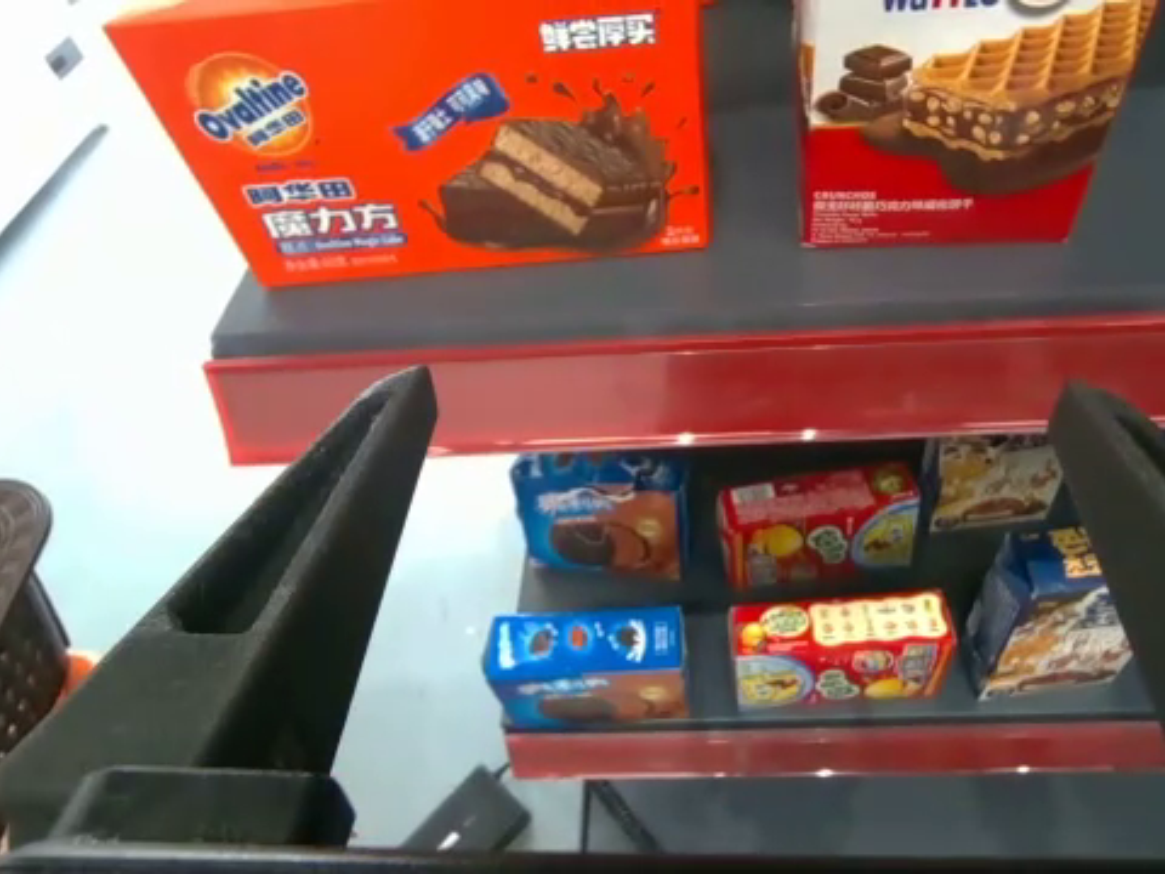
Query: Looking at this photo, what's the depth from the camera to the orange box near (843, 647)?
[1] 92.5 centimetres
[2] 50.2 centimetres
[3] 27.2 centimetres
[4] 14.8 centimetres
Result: 2
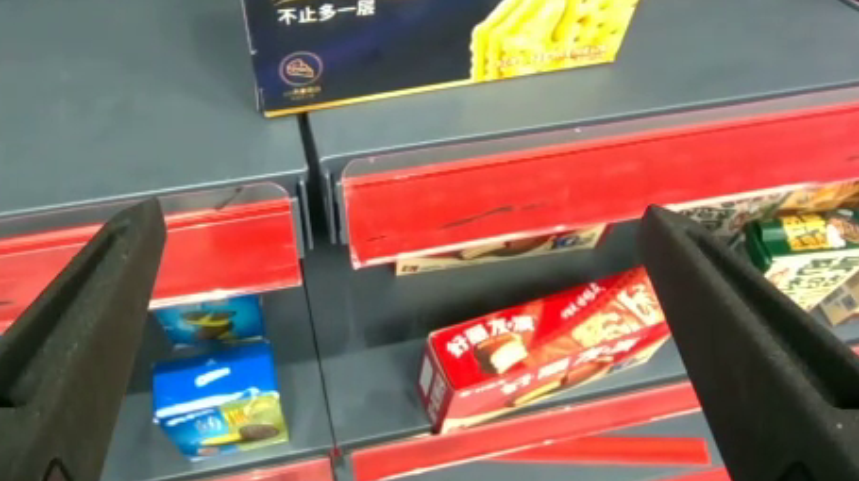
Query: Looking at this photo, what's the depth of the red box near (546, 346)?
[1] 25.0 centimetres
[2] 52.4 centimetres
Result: 2
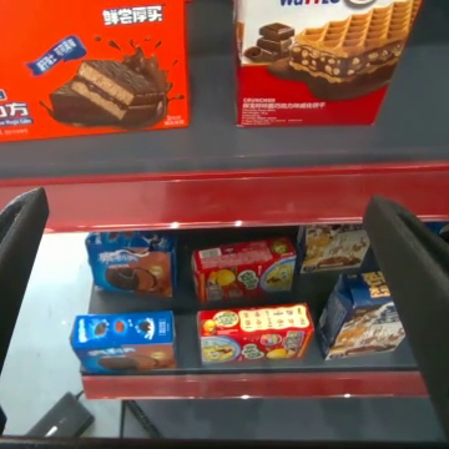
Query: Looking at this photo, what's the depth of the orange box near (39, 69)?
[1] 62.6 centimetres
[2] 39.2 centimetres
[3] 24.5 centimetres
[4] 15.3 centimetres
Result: 3
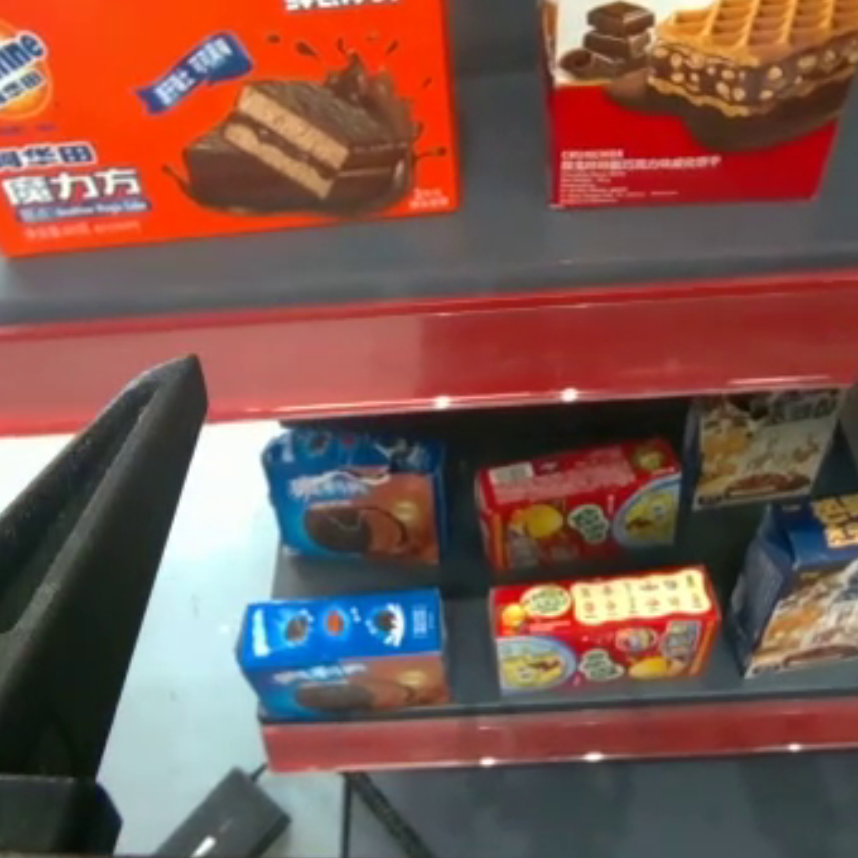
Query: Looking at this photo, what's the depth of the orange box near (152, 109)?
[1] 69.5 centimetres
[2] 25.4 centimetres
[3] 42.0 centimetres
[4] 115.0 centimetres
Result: 2
